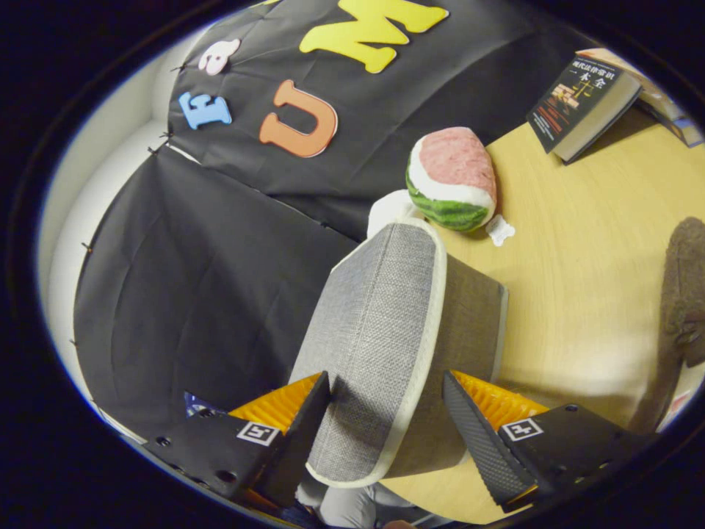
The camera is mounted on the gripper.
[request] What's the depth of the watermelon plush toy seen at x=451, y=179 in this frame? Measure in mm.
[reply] 302
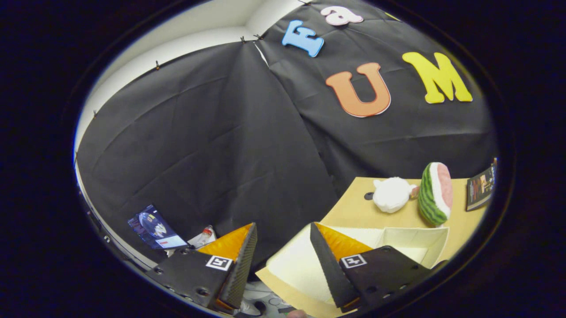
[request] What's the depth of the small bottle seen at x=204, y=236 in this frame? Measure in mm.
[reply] 713
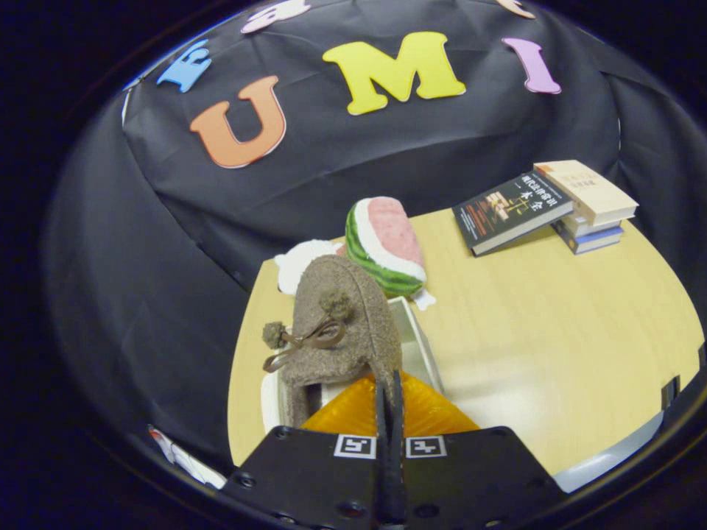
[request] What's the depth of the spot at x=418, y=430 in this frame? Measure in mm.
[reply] 72
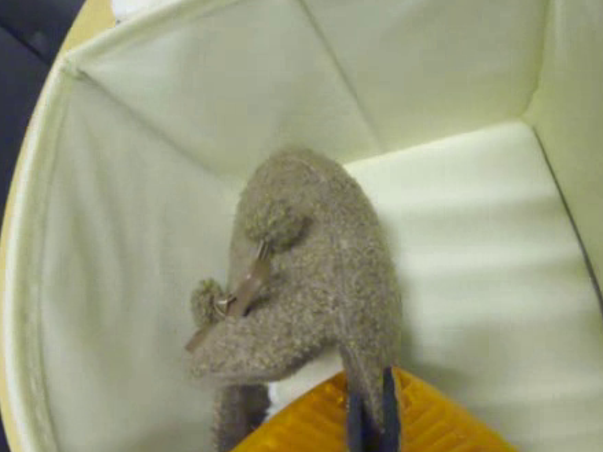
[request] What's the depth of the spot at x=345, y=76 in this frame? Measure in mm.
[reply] 184
